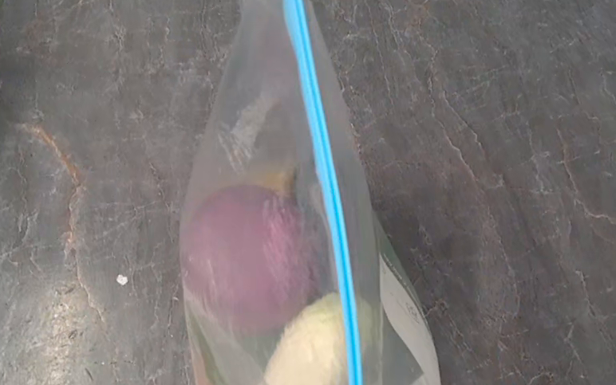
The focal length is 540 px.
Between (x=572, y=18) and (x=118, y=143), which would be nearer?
(x=118, y=143)

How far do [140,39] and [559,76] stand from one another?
391 millimetres

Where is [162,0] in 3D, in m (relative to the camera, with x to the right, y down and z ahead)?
(-0.136, -0.172, 0.515)

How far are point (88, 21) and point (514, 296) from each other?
17.12 inches

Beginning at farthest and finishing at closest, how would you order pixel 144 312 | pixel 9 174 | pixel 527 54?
pixel 527 54 → pixel 9 174 → pixel 144 312

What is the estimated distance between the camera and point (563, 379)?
0.386 metres

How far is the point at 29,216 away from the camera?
0.437m

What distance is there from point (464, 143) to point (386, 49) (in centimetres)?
11.3

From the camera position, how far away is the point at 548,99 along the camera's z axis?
0.474 metres

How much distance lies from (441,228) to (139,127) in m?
0.264

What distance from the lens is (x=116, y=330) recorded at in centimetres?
40.5

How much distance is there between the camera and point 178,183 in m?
0.447

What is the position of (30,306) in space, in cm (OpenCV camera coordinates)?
(-19.7, 7.5, 41.2)

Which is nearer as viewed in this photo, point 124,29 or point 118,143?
point 118,143

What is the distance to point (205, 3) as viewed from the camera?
0.513 meters

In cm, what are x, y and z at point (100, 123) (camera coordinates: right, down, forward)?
(-17.1, -5.6, 46.7)

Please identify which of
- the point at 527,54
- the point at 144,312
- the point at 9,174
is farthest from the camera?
the point at 527,54

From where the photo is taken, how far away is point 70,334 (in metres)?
0.405

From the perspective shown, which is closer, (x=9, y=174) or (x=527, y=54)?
(x=9, y=174)

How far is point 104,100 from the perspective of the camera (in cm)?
47.5

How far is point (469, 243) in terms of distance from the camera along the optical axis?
425 mm

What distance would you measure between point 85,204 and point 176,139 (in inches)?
3.30
